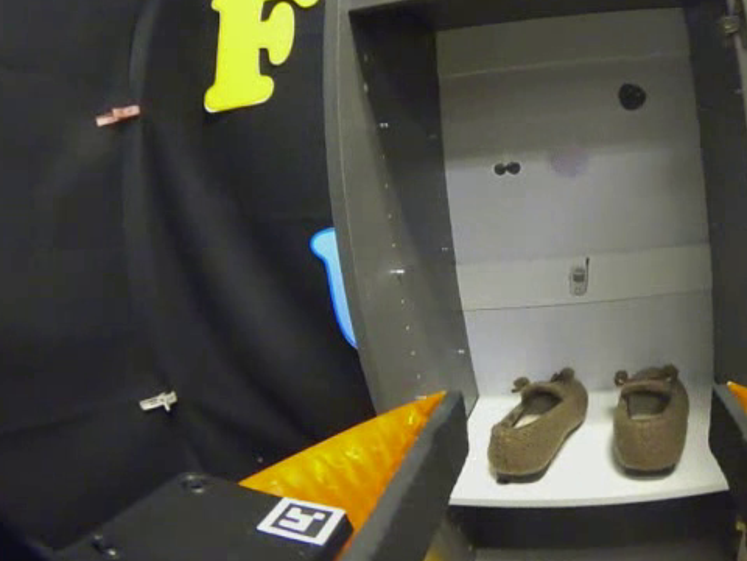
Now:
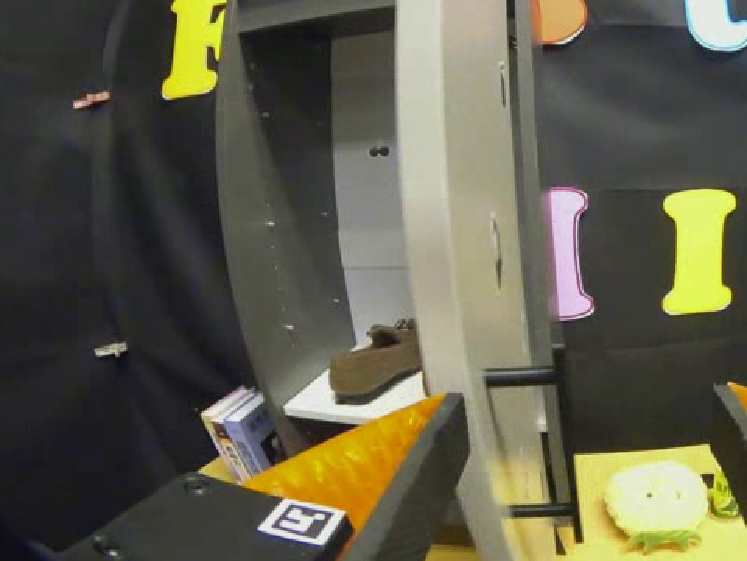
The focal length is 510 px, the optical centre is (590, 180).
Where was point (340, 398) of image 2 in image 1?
[503, 477]
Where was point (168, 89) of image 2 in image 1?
[213, 101]
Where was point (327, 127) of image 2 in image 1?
[438, 139]
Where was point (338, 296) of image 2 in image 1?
[461, 346]
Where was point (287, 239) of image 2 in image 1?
[414, 284]
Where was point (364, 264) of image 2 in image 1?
[491, 305]
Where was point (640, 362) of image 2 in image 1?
out of view
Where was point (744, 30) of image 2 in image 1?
out of view
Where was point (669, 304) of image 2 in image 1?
out of view
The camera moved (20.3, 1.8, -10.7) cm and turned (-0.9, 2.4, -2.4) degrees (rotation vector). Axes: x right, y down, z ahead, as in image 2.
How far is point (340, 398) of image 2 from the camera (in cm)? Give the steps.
Same point in image 1: (503, 477)
Lens distortion: too large to triangulate
Depth by eye ≈ 55.9 cm
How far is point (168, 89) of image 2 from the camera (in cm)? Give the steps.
Same point in image 1: (213, 101)
Lens distortion: too large to triangulate
Depth by eye ≈ 83.8 cm
